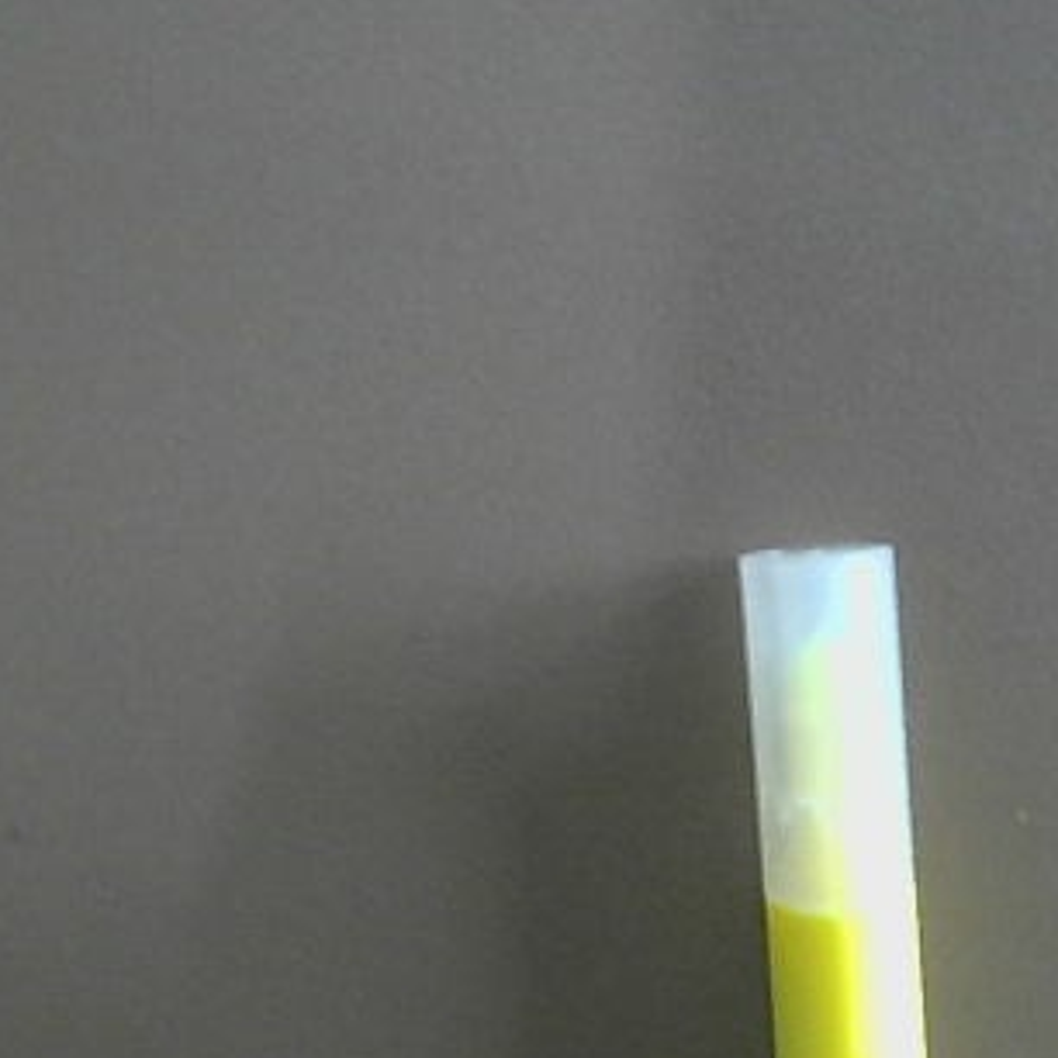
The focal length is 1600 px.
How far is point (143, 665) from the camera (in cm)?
16.8
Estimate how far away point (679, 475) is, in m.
0.17
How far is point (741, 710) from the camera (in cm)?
16.9
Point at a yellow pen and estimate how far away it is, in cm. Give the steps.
Location: (814, 603)
Endpoints: (773, 984), (918, 973)
Size in the image = sqrt((918 - 773)^2 + (984 - 973)^2) = 145 px
Actual size: about 1.5 cm
Depth = focal length * actual size / size in the image = 1600 * 1.5 / 145 = 16.6 cm
